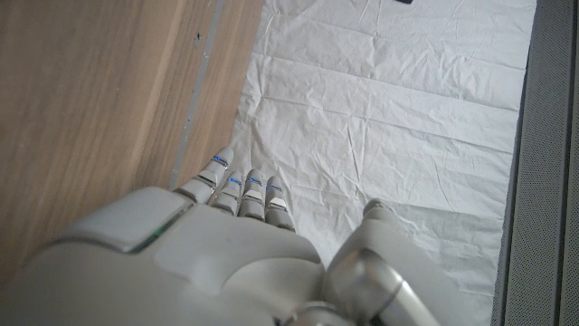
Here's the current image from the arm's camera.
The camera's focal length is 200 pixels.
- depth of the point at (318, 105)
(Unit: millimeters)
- 542 mm.
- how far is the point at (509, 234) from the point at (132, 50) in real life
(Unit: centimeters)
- 176.1 cm.
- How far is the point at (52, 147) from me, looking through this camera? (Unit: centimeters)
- 10.4 cm.
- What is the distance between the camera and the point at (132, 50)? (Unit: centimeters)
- 14.1 cm.
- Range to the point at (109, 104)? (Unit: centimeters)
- 13.2 cm.
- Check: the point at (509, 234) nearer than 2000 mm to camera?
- Yes.
